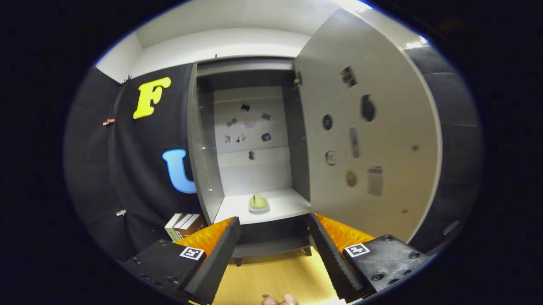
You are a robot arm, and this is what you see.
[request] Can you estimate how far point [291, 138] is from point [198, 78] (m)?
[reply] 0.483 m
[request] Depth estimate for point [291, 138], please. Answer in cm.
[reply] 65.0 cm
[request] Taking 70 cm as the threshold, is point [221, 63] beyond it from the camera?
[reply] no
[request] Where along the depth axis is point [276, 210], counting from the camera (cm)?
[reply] 47.9 cm
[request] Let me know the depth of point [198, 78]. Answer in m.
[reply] 0.391 m
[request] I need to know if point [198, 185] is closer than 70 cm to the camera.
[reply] yes
